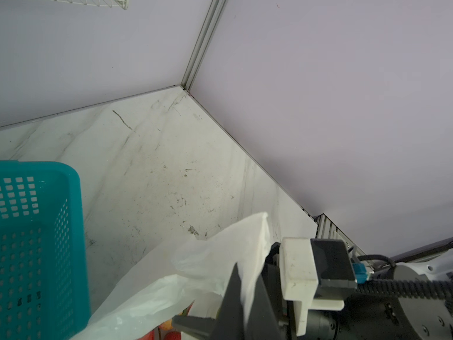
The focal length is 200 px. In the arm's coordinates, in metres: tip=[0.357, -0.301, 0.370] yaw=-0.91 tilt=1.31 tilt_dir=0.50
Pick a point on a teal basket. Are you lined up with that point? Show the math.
Teal basket: pixel (29, 296)
Going straight down, the gripper lands at: (245, 275)
Offset right in the picture ≈ -0.148 m
Offset up in the picture ≈ 0.047 m (measured in the arm's xy plane; from this camera angle, the point appears below the landing spot)
Picture right, in the arm's axes = (cos(yaw), sin(yaw)) = (cos(-0.91), sin(-0.91)) = (0.614, -0.790)
Picture up, in the arm's axes = (-sin(yaw), cos(yaw)) = (0.790, 0.614)
Move = offset right × picture right + offset up × picture up = -0.148 × (0.614, -0.790) + 0.047 × (0.790, 0.614) = (-0.054, 0.146) m
Goal = tip + move = (0.357, -0.301) + (-0.054, 0.146) = (0.303, -0.155) m
Length of the move = √((-0.054)² + 0.146²) = 0.156 m
Lined up (within 0.02 m)? 0.156 ≥ 0.02, so no
